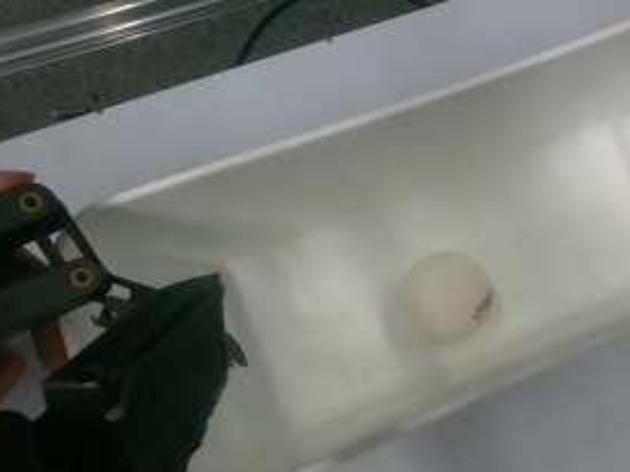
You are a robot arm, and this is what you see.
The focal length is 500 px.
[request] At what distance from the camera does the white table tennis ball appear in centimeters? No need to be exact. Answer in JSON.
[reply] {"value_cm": 25}
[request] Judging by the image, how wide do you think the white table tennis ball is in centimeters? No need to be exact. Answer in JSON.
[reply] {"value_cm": 4}
